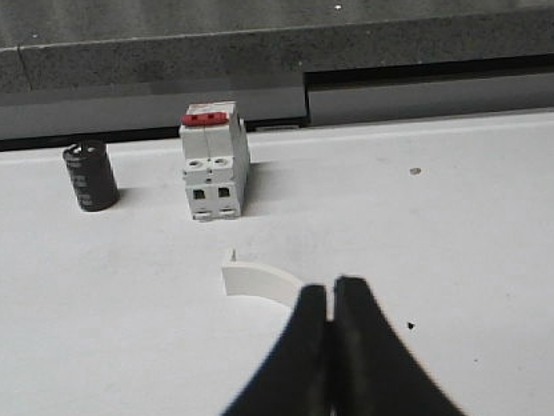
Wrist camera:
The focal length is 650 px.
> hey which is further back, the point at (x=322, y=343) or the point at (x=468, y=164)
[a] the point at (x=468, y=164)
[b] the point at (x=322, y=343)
a
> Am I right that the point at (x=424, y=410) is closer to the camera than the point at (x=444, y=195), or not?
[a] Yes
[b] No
a
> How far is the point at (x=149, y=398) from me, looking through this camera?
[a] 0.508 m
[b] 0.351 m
b
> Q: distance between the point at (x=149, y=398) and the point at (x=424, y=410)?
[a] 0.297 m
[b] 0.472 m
a
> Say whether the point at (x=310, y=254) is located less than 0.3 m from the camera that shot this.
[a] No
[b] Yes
a
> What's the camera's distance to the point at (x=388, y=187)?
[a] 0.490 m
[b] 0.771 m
a
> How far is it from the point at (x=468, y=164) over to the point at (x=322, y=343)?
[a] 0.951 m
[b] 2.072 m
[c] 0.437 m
c
